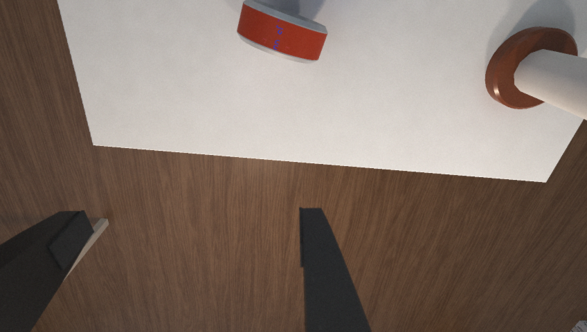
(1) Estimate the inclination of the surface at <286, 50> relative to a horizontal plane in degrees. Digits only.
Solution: 11
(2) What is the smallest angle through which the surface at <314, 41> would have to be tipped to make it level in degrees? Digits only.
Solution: 46
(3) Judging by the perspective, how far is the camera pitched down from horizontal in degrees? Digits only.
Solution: 61
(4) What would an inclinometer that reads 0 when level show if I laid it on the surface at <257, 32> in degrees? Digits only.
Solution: 30
